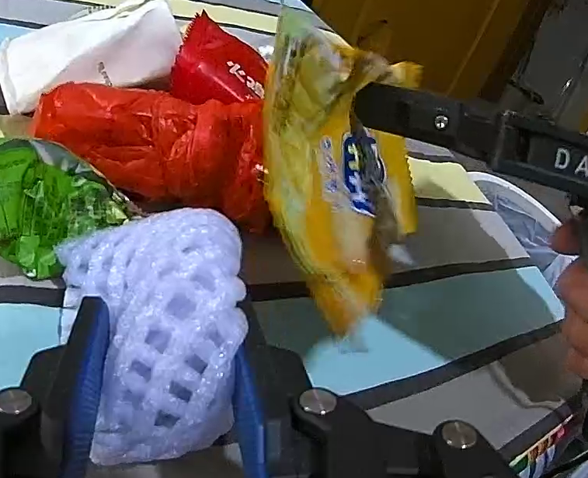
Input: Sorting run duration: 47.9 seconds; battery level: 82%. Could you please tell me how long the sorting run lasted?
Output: The sorting run lasted 47.9 seconds.
Input: Which is at less depth: the yellow snack bag seen at (333, 181) or the surface at (111, 316)?
Output: the surface at (111, 316)
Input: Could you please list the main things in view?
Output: There is white foam netting, a yellow wrapper, red and green crinkly packaging, a white crumpled item, a striped surface, black gripper parts and part of a hand.
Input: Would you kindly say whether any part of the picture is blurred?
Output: Yes, the yellow wrapper looks blurred.
Input: Is the green wrapper seen at (29, 204) set back farther from the camera than the red plastic bag seen at (161, 142)? Answer yes or no.
Output: no
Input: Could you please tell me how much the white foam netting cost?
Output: Sorry, the photo can't show that.
